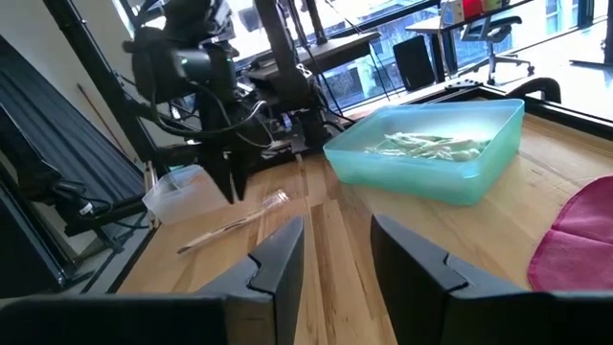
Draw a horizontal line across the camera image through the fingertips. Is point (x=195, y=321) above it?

No.

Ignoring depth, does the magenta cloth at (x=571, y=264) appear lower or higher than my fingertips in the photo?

In the photo, the magenta cloth at (x=571, y=264) appears lower than the fingertips.

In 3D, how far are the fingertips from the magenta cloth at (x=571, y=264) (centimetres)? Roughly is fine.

Around 28 cm, I'd say.

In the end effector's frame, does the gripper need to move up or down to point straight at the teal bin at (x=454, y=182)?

You'd move down.

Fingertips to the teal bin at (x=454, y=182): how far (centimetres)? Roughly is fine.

I'd put it at 31 cm.

